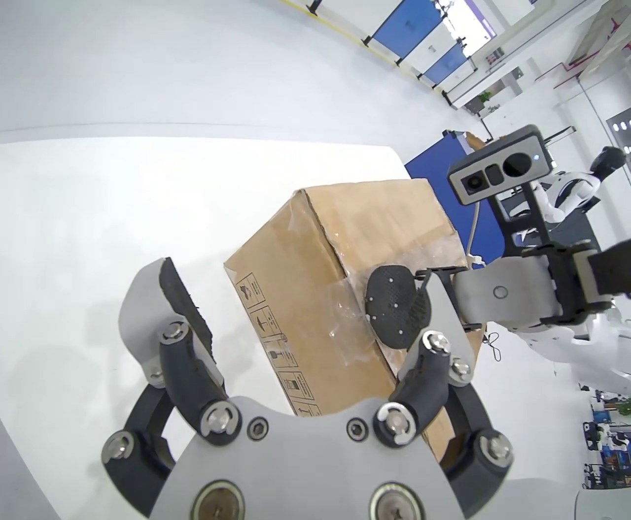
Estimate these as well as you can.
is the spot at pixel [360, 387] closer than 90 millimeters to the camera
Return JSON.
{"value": false}
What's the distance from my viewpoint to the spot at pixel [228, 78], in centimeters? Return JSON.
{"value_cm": 139.0}
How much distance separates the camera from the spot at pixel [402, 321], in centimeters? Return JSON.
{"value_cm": 16.9}
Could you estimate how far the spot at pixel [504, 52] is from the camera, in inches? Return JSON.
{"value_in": 147.1}
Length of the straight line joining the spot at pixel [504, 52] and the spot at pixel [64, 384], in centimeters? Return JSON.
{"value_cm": 643.5}
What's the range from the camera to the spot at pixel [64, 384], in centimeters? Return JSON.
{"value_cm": 16.9}
